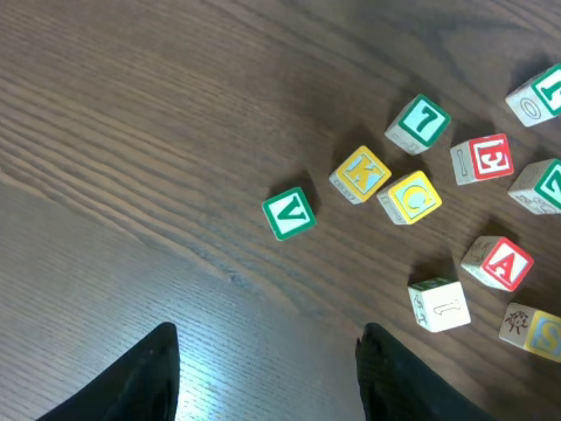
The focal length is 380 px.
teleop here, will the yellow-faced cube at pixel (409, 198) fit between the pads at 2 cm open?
no
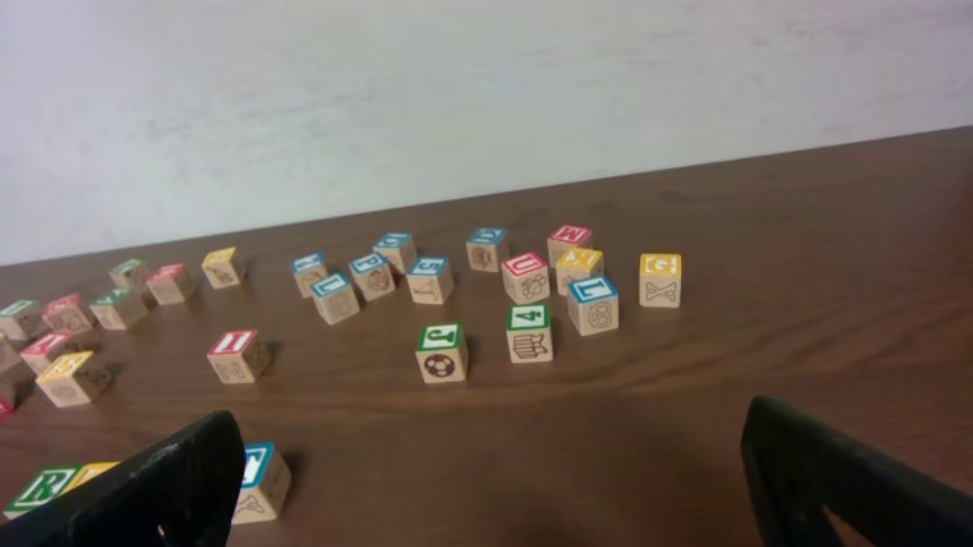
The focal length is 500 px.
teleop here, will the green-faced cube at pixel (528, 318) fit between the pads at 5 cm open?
yes
